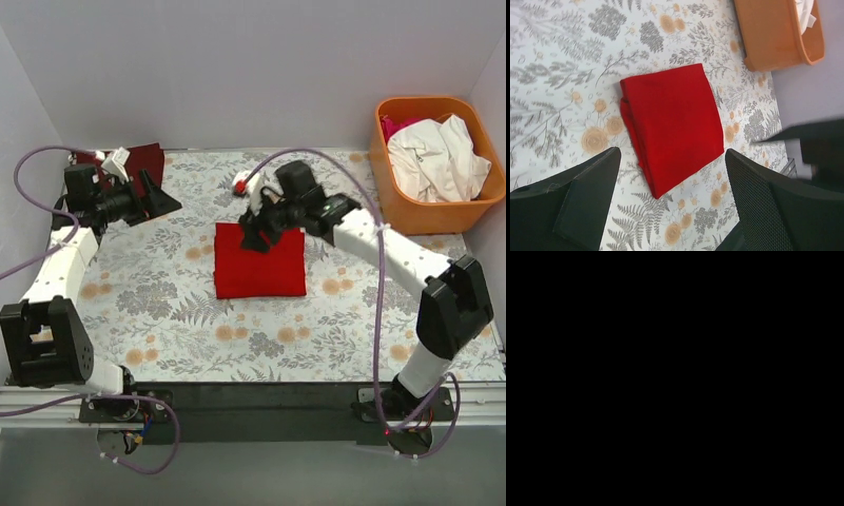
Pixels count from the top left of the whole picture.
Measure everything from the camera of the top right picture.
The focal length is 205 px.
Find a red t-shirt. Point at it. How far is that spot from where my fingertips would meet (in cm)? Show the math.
Where the fingertips would meet: pixel (671, 152), depth ~ 14.9 cm
Red t-shirt: pixel (671, 125), depth ~ 38.3 cm
Ahead = object depth - fingertip depth = 38.3 - 14.9 = 23.4 cm
Right of the fingertips ~ 0.0 cm
Down from the fingertips ~ -2.1 cm
Distance = sqrt(ahead**2 + right**2 + down**2) = sqrt(23.4**2 + 0.0**2 + (-2.1)**2) = 23.5 cm
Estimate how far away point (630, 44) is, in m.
0.36
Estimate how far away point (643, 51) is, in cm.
38.4
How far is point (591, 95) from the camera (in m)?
0.31
